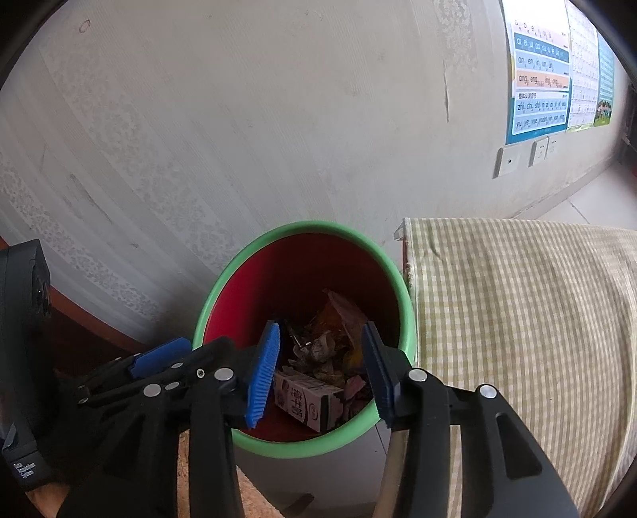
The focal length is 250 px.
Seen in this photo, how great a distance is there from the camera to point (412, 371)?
76 mm

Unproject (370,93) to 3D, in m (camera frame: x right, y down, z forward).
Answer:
(0.072, -0.249, 0.276)

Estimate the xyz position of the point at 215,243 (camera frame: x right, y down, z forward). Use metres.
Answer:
(-0.186, -0.046, 0.408)

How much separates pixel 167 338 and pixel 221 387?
2.271 ft

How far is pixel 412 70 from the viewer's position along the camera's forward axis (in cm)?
25.4

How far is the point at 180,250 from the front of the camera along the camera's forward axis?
394 millimetres

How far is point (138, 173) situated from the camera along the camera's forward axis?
264 mm

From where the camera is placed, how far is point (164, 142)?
0.815 feet

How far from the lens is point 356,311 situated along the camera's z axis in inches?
13.85

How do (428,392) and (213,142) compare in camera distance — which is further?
(213,142)

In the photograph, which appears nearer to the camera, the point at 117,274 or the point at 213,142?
the point at 213,142

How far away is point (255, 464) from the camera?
433 mm

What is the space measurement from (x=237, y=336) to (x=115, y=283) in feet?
1.13

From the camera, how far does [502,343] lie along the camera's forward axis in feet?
0.57

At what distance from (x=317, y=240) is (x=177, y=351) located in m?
0.19

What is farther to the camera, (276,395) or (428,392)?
(276,395)

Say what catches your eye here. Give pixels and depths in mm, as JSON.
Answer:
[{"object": "green-checked cloth", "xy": [518, 319], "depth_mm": 177}, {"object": "carton", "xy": [309, 403], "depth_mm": 260}]

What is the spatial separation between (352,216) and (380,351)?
1.261 ft
